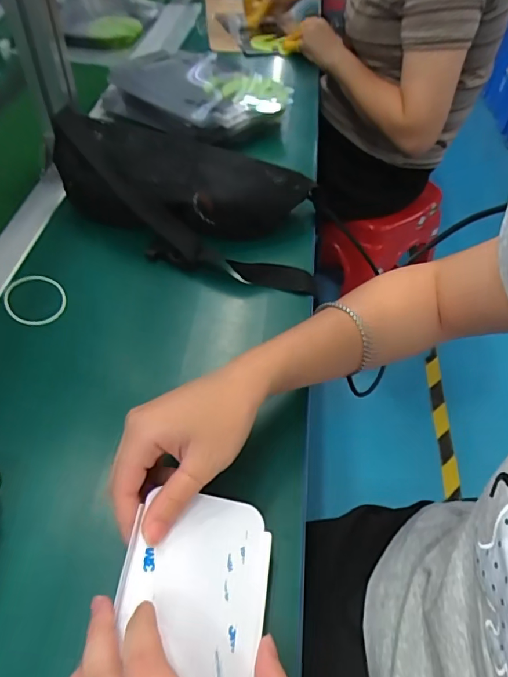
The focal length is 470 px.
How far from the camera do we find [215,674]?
248mm

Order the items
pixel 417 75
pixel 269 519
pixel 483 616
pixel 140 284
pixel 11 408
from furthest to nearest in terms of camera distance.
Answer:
pixel 417 75, pixel 140 284, pixel 11 408, pixel 269 519, pixel 483 616

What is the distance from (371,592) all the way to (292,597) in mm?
124

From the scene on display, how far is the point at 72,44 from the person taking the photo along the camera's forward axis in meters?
0.760

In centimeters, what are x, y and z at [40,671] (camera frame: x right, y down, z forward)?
(-12.5, 19.5, 27.2)

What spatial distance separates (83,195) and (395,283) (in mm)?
330

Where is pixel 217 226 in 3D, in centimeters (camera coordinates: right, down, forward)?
(-3.8, -11.8, 48.8)

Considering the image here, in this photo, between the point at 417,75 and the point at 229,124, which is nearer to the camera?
the point at 229,124

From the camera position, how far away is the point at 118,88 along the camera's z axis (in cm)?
61.9

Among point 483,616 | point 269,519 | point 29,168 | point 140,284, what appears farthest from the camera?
point 29,168

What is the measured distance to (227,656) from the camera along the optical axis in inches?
9.99

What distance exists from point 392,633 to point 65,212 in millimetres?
505

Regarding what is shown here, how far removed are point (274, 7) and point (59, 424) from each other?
90.3cm

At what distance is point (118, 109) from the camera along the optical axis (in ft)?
2.060

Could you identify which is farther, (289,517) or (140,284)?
(140,284)

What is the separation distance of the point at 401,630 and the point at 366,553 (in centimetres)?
12.0

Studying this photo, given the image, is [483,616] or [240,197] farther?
[240,197]

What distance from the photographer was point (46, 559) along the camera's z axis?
305 millimetres

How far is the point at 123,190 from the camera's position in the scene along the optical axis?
457 mm

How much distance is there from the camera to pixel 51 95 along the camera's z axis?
49.3cm

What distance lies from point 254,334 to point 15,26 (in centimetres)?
37.3

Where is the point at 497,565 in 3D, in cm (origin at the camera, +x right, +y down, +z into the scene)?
(12.4, 11.6, 23.7)

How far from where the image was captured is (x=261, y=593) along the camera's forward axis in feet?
0.905
